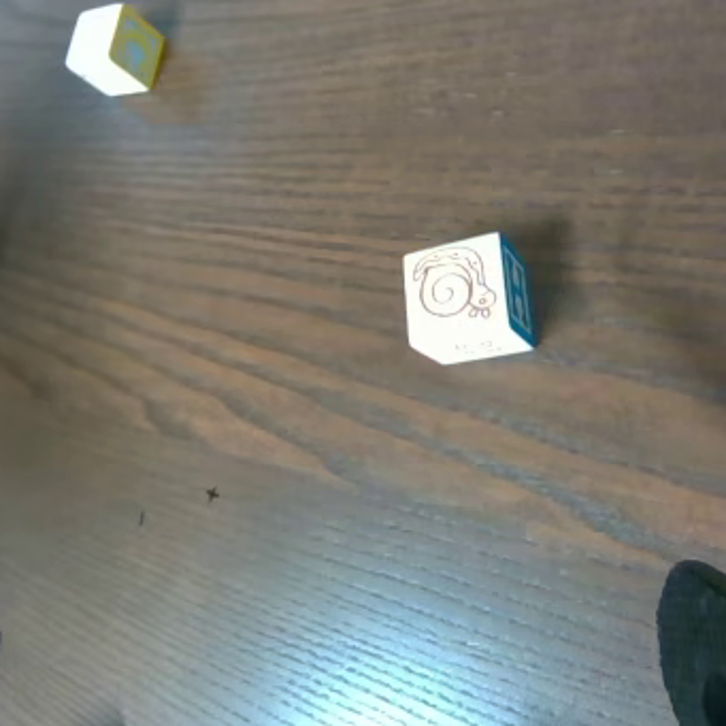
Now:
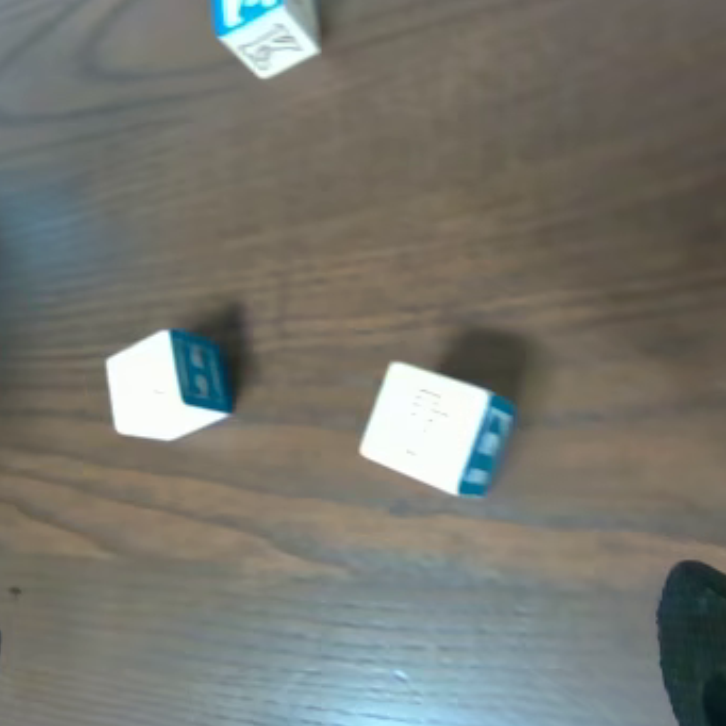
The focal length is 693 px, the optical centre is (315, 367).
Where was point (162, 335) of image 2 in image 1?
[489, 239]
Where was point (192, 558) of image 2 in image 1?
[454, 507]
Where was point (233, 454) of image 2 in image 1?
[526, 397]
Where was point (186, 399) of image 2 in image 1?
[510, 321]
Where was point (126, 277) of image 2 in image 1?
[403, 163]
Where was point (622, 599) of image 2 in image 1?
out of view
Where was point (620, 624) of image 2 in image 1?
out of view
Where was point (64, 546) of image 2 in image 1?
[281, 457]
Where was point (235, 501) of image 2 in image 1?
[524, 453]
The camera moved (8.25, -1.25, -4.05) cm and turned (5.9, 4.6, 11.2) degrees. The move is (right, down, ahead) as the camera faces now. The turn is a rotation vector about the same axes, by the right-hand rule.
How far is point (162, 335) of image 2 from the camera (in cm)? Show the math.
Same point in image 1: (489, 239)
Lens distortion: small
Without the rotation = (489, 239) rotated by (-5.9, -4.6, -11.2) degrees = (409, 288)
Disparity in x = 409 − 162 = 247 px
Pixels from centre = 409 − 315 = 94 px
Depth = (focal length × move right − pixels from centre × move ahead) ÷ disparity = (693 × 8.25 − 94 × (-4.05)) ÷ 247 = (5717.25 − (-380.7)) ÷ 247 = 6097.95 ÷ 247 = 24.7 cm
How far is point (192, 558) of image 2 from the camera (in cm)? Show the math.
Same point in image 1: (454, 507)
Lens distortion: small
Without the rotation = (454, 507) rotated by (-5.9, -4.6, -11.2) degrees = (432, 555)
Disparity in x = 432 − 192 = 240 px
Pixels from centre = 432 − 315 = 117 px
Depth = (focal length × move right − pixels from centre × move ahead) ÷ disparity = (693 × 8.25 − 117 × (-4.05)) ÷ 240 = (5717.25 − (-473.85)) ÷ 240 = 6191.1 ÷ 240 = 25.8 cm
